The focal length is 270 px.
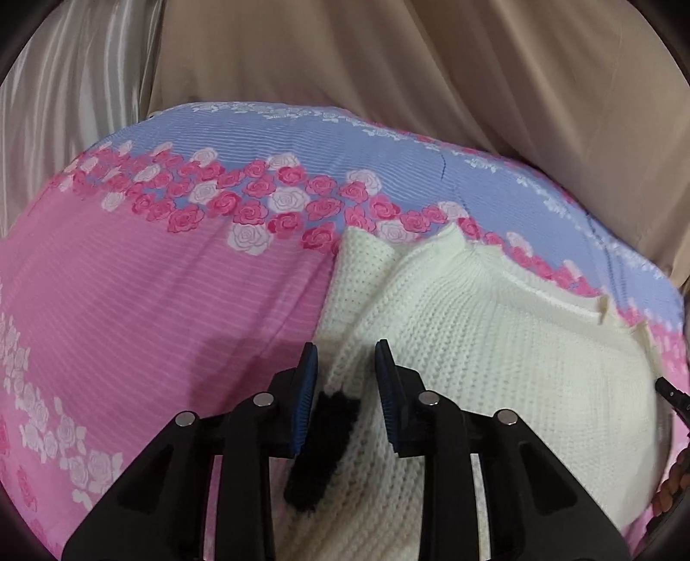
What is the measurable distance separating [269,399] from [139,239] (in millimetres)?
201

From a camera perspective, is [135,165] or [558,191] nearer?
[135,165]

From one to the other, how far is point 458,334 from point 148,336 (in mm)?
186

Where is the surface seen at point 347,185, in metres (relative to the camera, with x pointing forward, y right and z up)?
(0.246, 0.004, 0.094)

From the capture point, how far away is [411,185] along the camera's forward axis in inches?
10.56

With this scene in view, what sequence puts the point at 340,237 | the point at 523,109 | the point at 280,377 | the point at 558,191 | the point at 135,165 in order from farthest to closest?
the point at 558,191 → the point at 523,109 → the point at 135,165 → the point at 340,237 → the point at 280,377

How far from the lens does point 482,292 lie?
6.35 inches

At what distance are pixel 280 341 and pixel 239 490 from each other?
4.32 inches

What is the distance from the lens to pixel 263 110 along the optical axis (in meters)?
0.34

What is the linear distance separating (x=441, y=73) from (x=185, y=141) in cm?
41.6

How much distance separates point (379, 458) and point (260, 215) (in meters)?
0.19

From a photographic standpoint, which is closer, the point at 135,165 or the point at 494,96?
the point at 135,165

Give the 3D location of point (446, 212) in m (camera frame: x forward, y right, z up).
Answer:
(0.257, 0.108, 0.074)

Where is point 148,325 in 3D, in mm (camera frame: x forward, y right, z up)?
(138, -128, -28)

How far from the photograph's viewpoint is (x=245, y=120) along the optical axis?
0.30 meters

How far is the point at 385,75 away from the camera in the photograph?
35.2 cm

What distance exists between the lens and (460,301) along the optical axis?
148 millimetres

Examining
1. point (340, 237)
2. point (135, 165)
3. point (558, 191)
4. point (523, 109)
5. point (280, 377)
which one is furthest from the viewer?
point (558, 191)

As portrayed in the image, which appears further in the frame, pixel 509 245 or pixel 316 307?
pixel 509 245

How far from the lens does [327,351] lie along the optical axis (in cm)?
12.8

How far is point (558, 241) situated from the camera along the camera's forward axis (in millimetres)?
275

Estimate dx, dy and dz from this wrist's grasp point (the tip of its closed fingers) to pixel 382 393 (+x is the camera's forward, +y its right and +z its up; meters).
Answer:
(-0.037, 0.015, -0.007)

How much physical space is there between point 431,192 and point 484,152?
276 mm

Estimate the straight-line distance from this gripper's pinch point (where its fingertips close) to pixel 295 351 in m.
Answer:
0.03

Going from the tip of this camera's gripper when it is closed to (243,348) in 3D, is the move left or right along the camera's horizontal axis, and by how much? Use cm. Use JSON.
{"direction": "left", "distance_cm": 5.8}

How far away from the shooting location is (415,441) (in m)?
0.06

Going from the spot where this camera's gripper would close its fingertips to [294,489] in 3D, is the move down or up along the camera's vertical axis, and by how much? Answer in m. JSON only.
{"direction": "down", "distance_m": 0.049}
